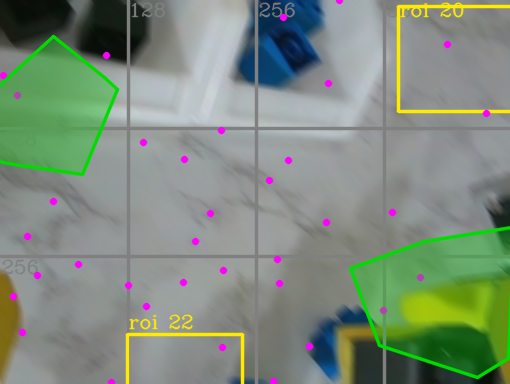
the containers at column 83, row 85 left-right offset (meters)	left 0.081
